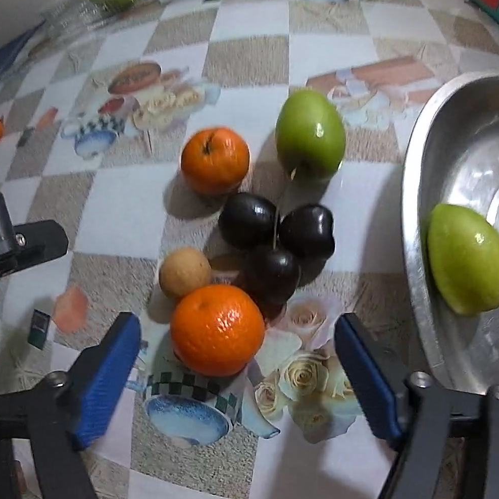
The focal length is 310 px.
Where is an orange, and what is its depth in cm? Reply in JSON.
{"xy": [217, 325], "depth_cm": 11.6}
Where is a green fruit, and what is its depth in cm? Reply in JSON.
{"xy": [467, 254], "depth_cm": 9.9}
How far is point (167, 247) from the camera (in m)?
0.169
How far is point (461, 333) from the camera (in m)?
0.114
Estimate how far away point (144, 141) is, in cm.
20.3
